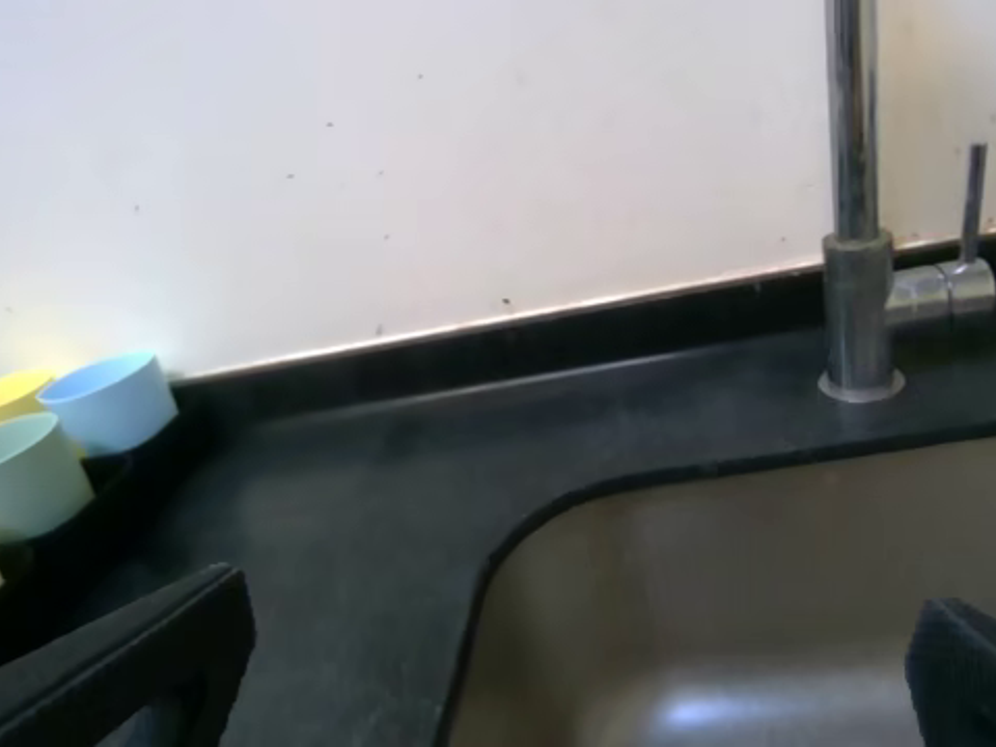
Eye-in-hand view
> So is the tap left of the fingers, or right of them?
right
> How far do I need to slide sideways to line up with the green cup at (13, 474)? A rough figure will do. Write numbers in words.
left three hundred thirty-three millimetres
> From this vantage point, how far off is the tap? A rough figure will do. Write numbers in words.
three hundred eighty-nine millimetres
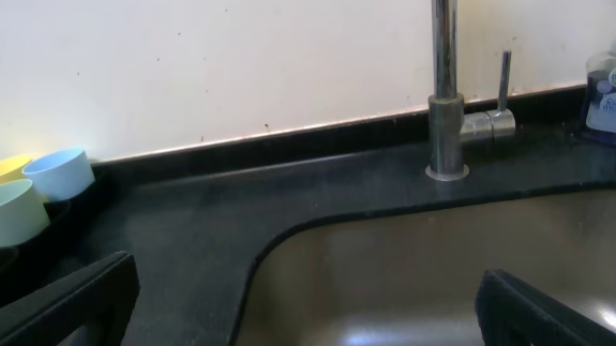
> So is the tap left of the fingers, or right of them?
right
> How far do I need to slide sideways to line up with the green cup at (6, 217)? A rough figure will do. Write numbers in words.
left three hundred thirty-eight millimetres
> From this vantage point, how far off is the tap? A rough figure will do. Write numbers in words.
three hundred ninety-four millimetres
